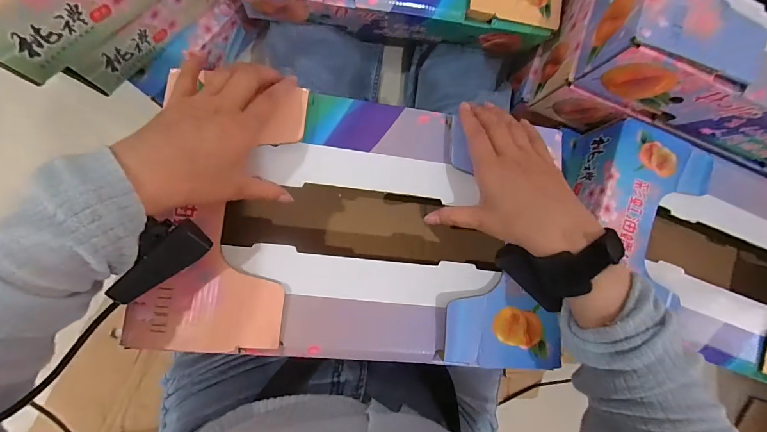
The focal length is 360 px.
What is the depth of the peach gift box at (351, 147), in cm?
38.1
